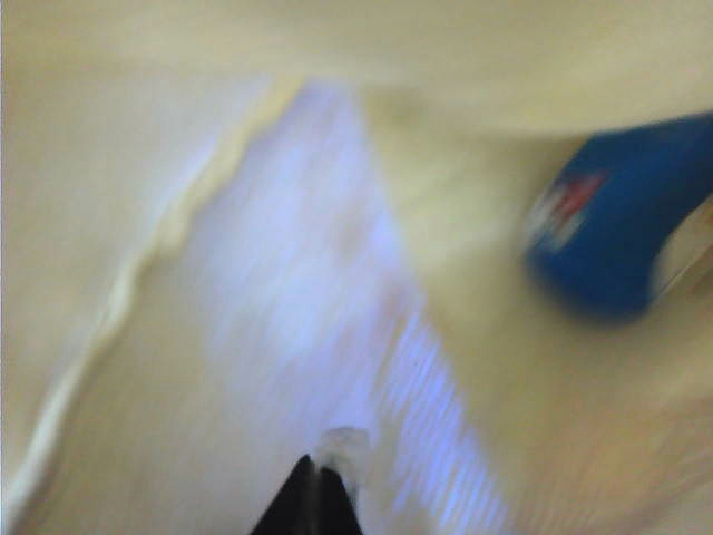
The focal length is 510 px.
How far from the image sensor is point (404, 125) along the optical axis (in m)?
0.24

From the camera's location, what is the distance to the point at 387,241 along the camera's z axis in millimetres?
228

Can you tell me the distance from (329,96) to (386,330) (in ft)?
0.41

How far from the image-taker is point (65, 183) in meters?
0.27

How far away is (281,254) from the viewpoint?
0.24 m

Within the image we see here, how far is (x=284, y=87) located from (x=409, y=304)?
13.6 cm

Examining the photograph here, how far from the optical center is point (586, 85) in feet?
0.76

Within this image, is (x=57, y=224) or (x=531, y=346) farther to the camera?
(x=57, y=224)

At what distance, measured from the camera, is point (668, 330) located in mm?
196

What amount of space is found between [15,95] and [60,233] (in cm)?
10.5

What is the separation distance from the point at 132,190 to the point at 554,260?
0.686 ft

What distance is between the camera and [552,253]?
0.695 ft

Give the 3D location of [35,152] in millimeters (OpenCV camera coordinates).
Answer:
(-183, -64, 284)

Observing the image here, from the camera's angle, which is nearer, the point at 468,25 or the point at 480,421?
the point at 480,421

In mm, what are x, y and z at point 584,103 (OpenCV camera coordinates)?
(100, -73, 229)

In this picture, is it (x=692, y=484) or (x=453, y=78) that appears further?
(x=453, y=78)

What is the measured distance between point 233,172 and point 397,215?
0.09 meters

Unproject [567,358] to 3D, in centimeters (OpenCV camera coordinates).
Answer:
(7.8, 3.5, 19.5)

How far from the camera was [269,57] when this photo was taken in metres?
0.27

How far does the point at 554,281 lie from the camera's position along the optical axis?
206mm
